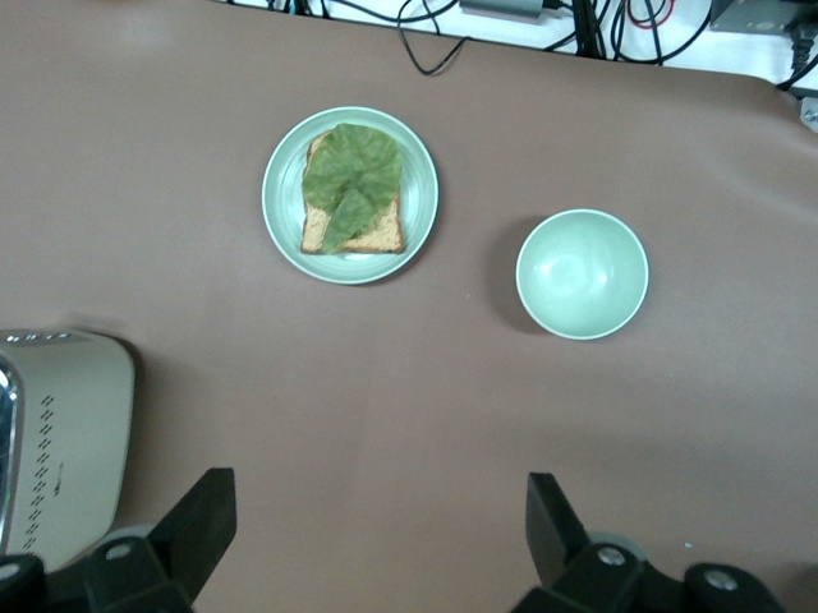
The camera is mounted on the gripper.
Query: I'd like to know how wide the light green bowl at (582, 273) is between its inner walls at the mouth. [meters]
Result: approx. 0.12 m
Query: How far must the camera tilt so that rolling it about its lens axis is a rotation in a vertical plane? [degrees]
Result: approx. 86°
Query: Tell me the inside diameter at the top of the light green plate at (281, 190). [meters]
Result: approx. 0.19 m
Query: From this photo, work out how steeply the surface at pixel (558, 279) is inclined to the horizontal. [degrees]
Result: approx. 4°
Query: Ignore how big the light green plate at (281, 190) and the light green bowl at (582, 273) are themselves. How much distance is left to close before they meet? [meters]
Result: approx. 0.10 m
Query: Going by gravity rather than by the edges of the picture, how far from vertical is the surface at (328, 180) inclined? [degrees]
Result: approx. 83°
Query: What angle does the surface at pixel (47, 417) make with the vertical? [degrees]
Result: approx. 2°
